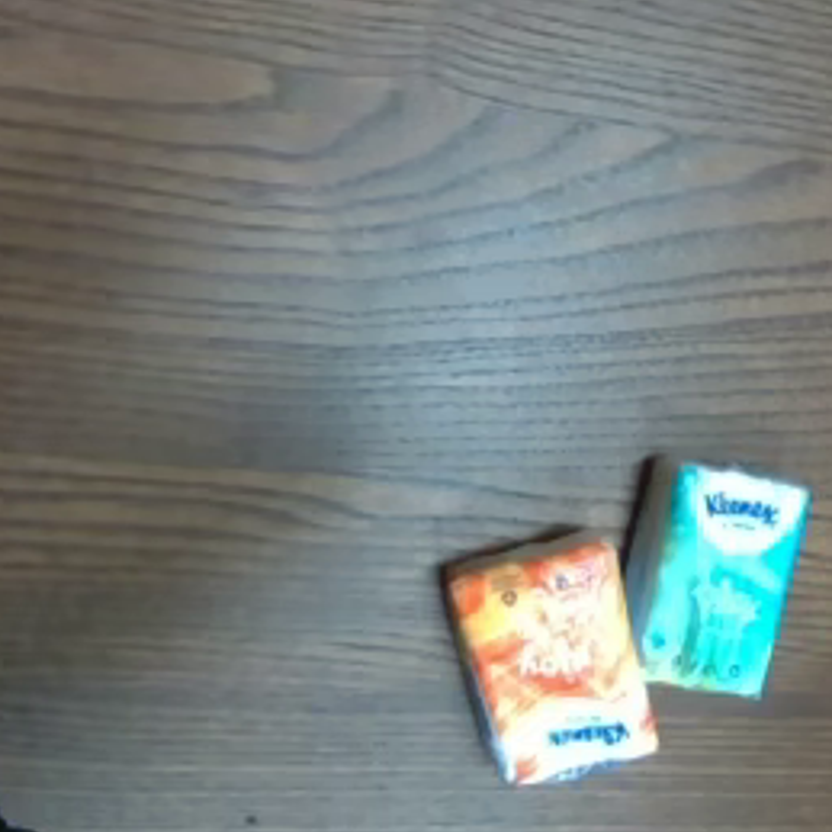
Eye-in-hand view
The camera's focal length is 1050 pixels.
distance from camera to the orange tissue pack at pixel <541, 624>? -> It's 32.7 cm away.
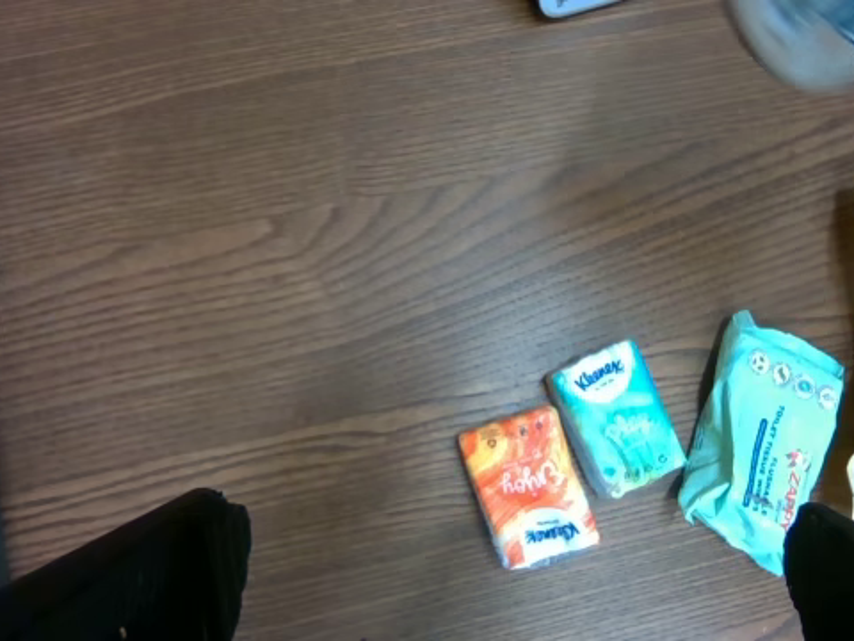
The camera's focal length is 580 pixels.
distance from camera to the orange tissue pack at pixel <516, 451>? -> It's 29.3 cm away.
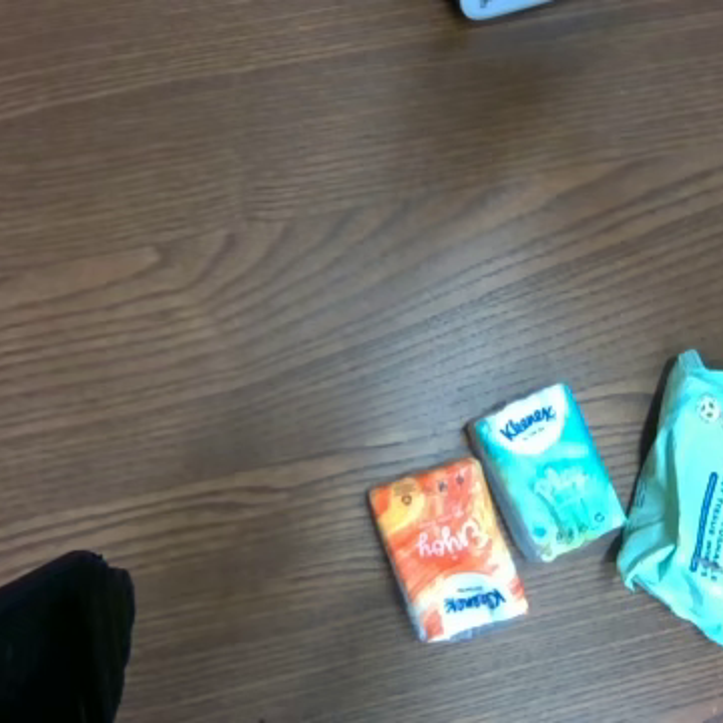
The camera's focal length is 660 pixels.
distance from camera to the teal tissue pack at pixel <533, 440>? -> It's 30.3 cm away.
